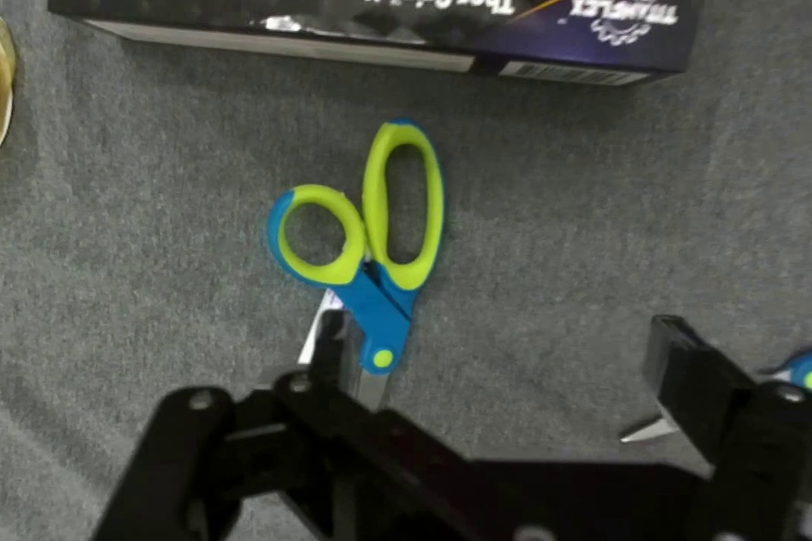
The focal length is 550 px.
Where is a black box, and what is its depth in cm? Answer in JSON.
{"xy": [371, 30], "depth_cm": 20.2}
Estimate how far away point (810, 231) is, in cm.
26.4
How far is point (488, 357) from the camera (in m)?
0.289
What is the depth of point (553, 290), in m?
0.279
